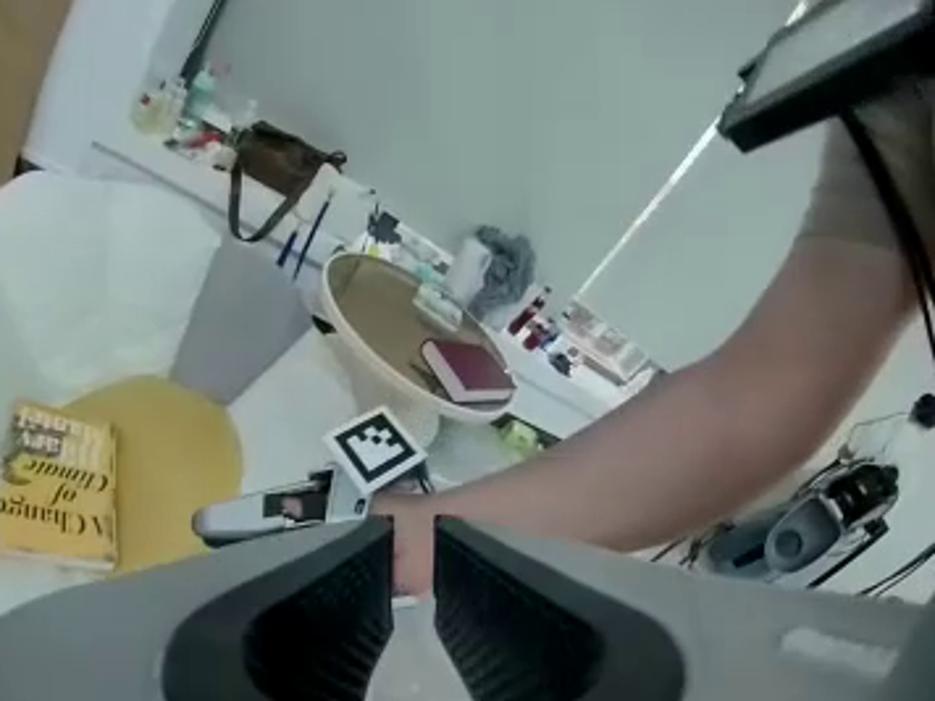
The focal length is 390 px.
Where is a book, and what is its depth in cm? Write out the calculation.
Pixel: (468, 374)
Endpoints: (447, 340), (490, 403)
Span in pixels = √((490 − 447)² + (403 − 340)²) = 76 px
Physical span ≈ 17.1 cm
Depth = focal length × physical span ÷ span in pixels = 390 × 17.1 ÷ 76 = 87.8 cm
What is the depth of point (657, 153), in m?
1.328
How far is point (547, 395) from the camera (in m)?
1.637
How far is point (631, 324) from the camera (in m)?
1.695
